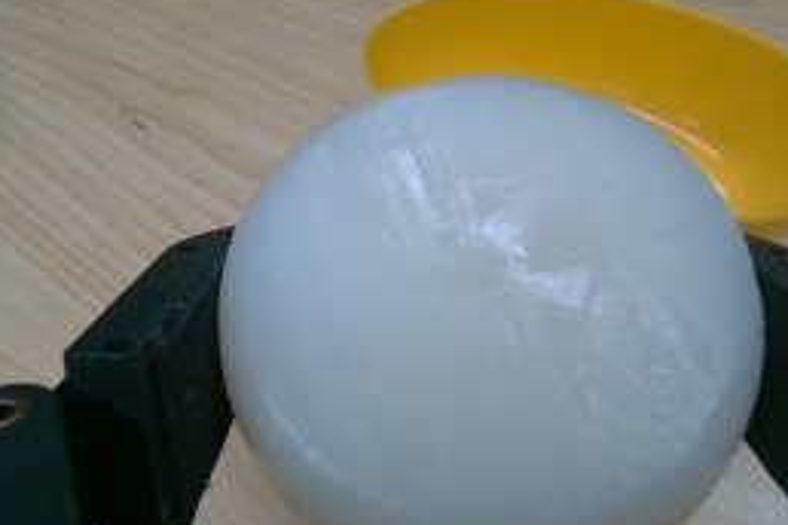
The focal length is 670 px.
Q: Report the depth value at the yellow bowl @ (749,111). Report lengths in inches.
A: 7 in
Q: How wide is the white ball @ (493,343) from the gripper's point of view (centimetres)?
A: 6 cm
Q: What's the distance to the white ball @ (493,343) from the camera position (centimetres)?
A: 7 cm
